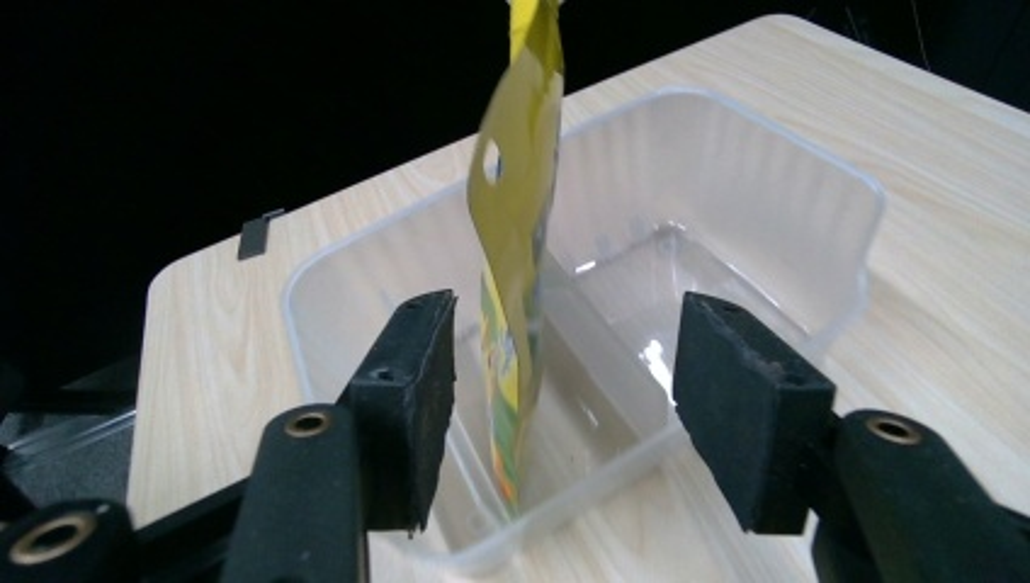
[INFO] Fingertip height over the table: 0.16 m
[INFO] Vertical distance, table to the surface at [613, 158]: 0.07 m
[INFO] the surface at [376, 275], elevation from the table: 0.07 m
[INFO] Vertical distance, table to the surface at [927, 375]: 0.00 m
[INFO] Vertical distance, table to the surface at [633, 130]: 0.08 m
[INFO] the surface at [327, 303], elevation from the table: 0.07 m
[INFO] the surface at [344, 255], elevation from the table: 0.09 m
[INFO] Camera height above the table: 0.25 m
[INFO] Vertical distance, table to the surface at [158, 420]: 0.00 m
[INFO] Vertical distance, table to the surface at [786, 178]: 0.07 m
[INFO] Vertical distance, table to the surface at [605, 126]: 0.09 m
